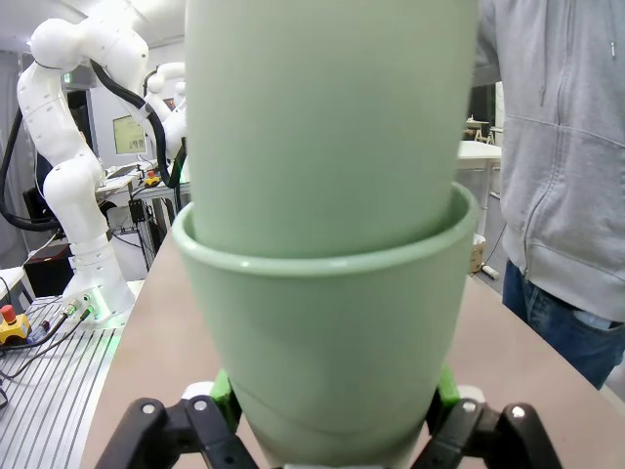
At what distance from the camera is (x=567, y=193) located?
412mm

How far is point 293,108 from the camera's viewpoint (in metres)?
0.053

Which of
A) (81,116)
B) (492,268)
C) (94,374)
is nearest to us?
(94,374)

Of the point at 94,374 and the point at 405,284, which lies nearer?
the point at 405,284

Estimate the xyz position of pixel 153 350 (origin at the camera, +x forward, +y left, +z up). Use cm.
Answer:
(45.7, 23.0, -15.2)

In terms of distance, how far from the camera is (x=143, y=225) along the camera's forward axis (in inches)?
90.08

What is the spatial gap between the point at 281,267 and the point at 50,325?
38.51 inches

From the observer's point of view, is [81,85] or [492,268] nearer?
[492,268]

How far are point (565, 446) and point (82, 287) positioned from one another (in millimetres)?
965

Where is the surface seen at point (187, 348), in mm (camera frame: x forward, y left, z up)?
(461, 178, -146)

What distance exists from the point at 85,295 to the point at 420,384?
0.876m

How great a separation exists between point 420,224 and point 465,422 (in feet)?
0.207

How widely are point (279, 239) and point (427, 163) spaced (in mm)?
30

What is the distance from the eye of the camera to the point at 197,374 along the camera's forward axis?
41.1cm

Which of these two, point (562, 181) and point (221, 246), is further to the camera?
point (562, 181)

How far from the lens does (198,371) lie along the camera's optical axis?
0.418 m

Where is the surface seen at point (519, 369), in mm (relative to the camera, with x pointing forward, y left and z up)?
(362, -254, -153)

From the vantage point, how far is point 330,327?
0.067 m

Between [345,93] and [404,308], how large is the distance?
4.1cm

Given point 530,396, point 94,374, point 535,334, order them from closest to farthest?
point 530,396, point 535,334, point 94,374

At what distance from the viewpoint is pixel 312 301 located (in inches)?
2.50

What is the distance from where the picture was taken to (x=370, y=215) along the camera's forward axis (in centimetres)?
6.1

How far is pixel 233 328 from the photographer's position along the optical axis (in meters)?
0.074
